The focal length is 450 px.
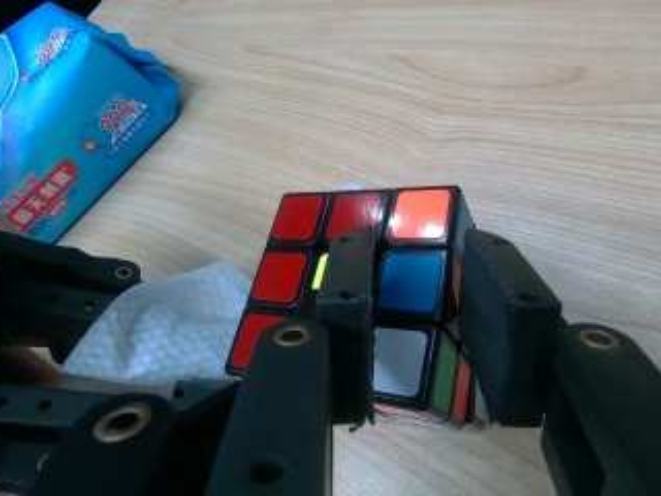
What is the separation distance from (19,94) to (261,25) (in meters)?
0.15

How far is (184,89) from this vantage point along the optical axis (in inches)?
12.37

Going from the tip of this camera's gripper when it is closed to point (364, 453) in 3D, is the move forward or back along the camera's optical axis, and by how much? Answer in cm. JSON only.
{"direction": "forward", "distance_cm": 3.7}

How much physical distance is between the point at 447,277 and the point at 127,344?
0.10m

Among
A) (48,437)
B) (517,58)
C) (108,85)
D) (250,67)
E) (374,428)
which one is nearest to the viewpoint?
(48,437)

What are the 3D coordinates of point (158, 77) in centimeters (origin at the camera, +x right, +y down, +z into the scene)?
(-10.5, -10.5, 28.6)

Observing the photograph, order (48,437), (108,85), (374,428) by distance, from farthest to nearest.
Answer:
(108,85)
(374,428)
(48,437)

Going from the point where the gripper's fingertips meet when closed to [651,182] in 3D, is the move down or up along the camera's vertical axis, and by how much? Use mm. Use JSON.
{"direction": "up", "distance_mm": 31}

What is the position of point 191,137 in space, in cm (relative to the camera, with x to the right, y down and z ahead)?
(-8.5, -6.8, 28.3)

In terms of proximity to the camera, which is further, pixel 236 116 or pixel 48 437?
pixel 236 116

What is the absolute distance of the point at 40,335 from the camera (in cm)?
14.8

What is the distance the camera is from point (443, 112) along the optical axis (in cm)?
20.0

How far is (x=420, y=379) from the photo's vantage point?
0.09m

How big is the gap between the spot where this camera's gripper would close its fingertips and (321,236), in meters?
0.03

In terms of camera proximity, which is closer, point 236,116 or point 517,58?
point 517,58

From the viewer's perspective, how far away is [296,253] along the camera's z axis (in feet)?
0.38

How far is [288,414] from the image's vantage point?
56mm

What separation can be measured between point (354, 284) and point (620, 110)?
5.78 inches

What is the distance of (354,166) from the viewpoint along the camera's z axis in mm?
210

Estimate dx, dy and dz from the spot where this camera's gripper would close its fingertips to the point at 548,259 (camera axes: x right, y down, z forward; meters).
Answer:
(0.055, -0.005, 0.037)

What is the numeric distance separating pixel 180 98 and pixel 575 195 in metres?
0.26

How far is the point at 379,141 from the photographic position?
210mm

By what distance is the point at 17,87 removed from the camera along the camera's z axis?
259mm

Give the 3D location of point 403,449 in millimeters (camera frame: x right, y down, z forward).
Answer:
(24, 65, 142)

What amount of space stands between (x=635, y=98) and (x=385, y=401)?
15.4 centimetres

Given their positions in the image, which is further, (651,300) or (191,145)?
(191,145)
